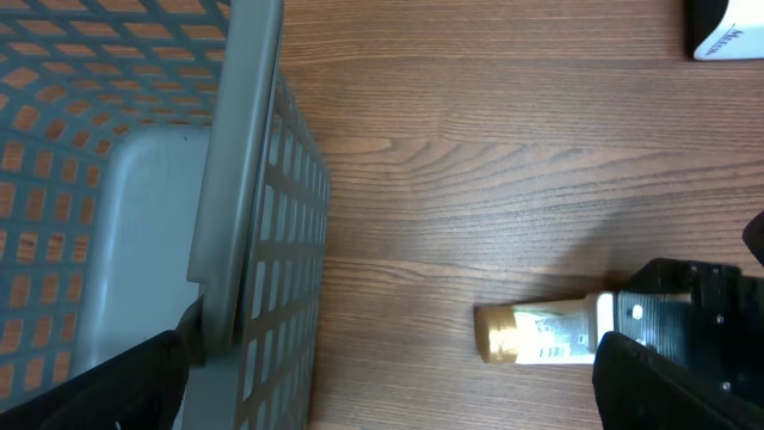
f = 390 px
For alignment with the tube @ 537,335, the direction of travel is right.
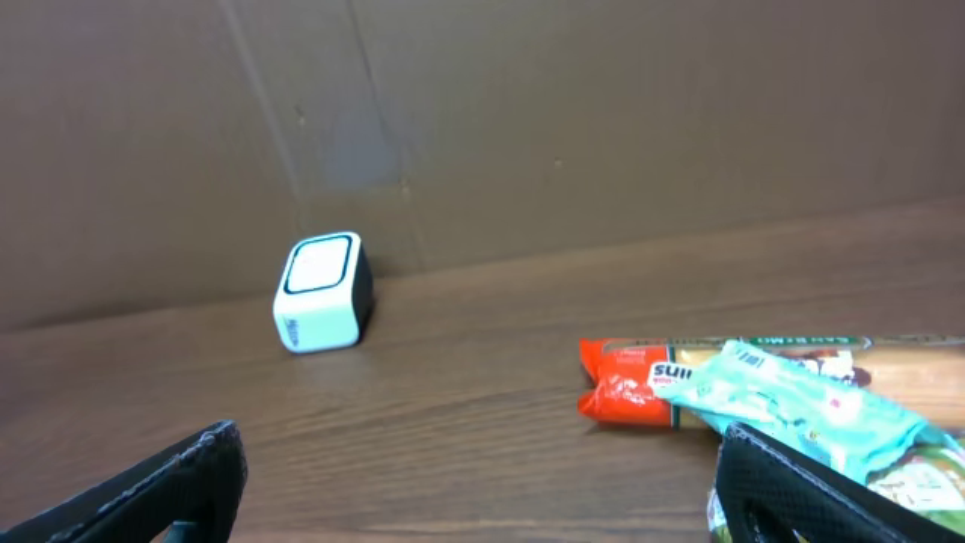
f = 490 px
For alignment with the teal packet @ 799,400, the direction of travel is right.
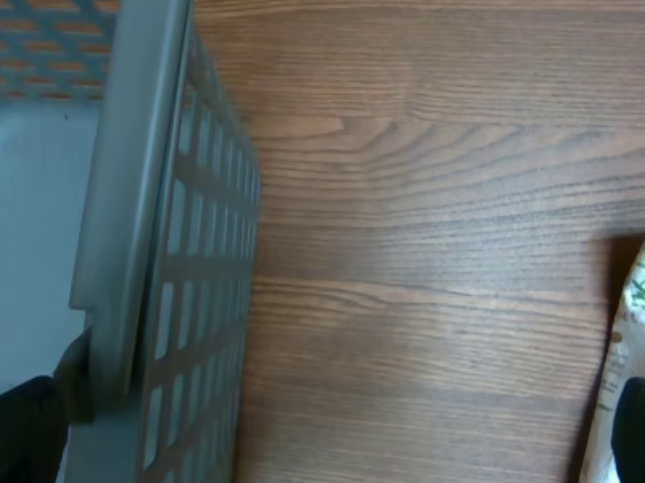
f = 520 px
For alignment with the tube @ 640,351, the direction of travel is right.
